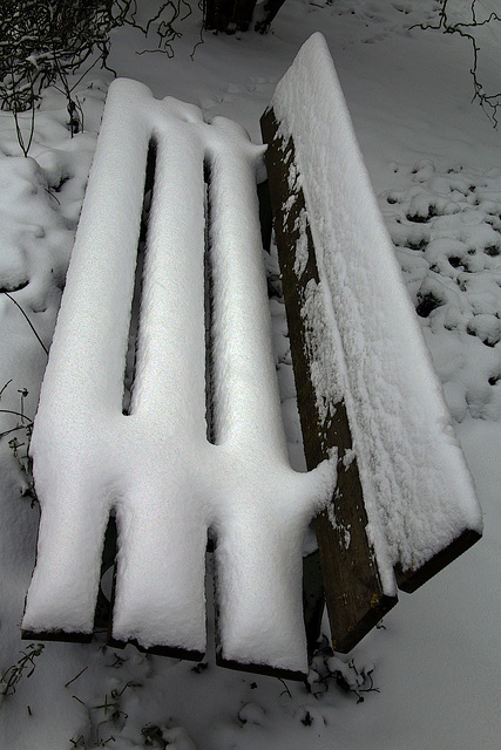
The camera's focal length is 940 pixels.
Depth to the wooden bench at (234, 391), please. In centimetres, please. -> Its depth is about 215.5 centimetres.
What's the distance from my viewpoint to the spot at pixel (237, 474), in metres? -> Looks like 2.007 metres.
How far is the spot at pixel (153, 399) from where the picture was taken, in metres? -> The camera is 2.061 metres from the spot at pixel (153, 399).
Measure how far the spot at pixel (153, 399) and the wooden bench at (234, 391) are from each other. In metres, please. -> Around 0.200 metres, point to point.
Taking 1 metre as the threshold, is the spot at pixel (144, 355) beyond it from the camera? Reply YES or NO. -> YES.
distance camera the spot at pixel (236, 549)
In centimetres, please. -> Roughly 191.0 centimetres.
